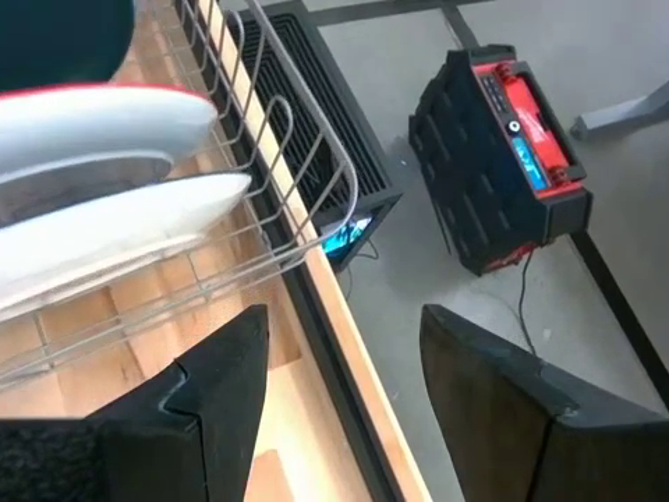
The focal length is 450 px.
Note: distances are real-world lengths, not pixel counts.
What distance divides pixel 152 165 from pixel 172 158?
1.7 cm

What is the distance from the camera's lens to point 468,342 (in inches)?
3.32

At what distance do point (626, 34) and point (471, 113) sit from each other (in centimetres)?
119.7

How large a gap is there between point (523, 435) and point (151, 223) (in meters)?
0.181

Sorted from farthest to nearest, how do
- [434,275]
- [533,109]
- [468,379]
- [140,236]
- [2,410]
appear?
[434,275] > [533,109] > [2,410] > [140,236] > [468,379]

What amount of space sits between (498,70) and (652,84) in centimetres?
105.9

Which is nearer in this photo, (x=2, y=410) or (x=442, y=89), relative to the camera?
(x=2, y=410)

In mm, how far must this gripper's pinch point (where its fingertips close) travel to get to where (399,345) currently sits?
1170

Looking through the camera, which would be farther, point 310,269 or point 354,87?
point 354,87

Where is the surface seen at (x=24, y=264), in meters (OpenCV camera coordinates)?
(-0.124, 0.005, 0.175)

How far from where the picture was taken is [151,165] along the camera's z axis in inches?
10.49

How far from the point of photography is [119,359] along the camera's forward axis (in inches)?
13.26

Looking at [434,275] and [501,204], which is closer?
[501,204]

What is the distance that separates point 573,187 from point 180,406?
113.8 centimetres

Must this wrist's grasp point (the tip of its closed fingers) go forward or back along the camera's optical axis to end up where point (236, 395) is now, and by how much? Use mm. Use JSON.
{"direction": "back", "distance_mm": 36}

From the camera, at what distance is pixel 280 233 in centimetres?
38.2

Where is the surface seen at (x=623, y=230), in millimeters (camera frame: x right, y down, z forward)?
(942, -66, 1510)

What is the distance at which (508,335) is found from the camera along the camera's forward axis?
131.3 cm

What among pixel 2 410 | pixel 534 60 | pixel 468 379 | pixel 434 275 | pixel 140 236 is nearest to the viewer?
pixel 468 379

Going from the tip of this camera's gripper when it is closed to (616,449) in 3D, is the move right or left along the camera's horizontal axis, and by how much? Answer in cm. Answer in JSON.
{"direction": "right", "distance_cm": 2.4}

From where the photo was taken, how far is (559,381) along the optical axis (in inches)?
2.75

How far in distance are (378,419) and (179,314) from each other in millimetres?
174

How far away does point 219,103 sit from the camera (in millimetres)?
419

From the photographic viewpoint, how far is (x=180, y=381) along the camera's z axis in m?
0.068

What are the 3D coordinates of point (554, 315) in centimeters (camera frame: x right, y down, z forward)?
(64.5, 19.0, 136.1)

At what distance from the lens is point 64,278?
198 mm

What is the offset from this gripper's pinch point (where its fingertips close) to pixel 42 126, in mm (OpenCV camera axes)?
(-131, -71, 78)
